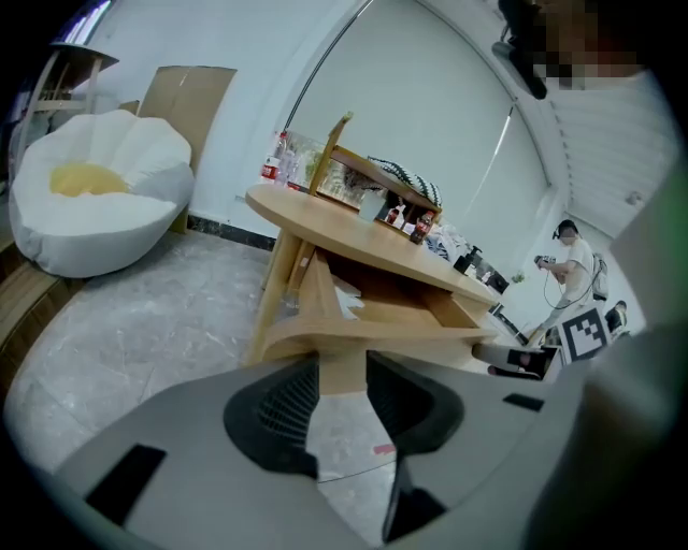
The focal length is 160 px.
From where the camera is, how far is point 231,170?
71.5 cm

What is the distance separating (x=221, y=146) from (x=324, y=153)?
0.60 metres

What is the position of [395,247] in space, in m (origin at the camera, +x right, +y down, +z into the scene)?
(0.117, -0.059, 0.350)

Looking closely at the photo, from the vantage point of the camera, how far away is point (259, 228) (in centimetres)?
93.8

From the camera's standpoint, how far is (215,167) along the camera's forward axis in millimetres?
676

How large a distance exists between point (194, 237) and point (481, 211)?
253.6 cm

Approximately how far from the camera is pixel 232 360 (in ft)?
1.31

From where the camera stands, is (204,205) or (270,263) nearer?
(270,263)

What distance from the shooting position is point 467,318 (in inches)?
12.11

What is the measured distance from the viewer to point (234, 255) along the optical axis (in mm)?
831

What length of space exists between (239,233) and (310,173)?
0.67m

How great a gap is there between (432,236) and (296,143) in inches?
56.03

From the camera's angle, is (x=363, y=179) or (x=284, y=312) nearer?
(x=284, y=312)

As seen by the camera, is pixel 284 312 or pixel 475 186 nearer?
pixel 284 312

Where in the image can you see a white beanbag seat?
(97,189)

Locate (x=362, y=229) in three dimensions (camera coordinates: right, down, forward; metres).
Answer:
(0.047, -0.105, 0.371)

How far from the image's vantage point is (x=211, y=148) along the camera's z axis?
61.6 centimetres

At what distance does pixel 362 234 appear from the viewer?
30.5cm
